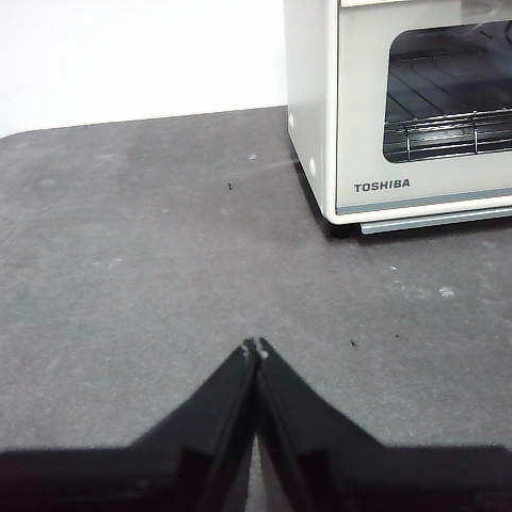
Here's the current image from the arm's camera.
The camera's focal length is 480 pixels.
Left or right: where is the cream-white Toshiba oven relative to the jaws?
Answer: right
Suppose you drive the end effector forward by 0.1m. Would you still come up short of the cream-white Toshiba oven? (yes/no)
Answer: yes
